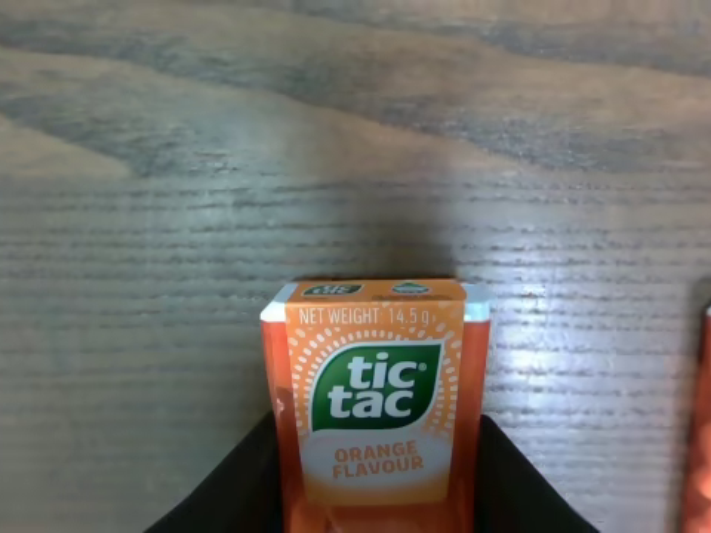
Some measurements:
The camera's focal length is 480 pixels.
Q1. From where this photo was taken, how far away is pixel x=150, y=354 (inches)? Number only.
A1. 3.9

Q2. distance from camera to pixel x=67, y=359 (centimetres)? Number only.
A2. 10.0

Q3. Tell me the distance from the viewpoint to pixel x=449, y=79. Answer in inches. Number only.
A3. 3.5

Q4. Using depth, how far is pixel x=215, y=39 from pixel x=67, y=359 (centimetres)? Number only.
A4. 7.0

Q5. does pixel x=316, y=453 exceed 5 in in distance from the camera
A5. No.

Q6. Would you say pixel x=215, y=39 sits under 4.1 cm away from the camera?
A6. No.

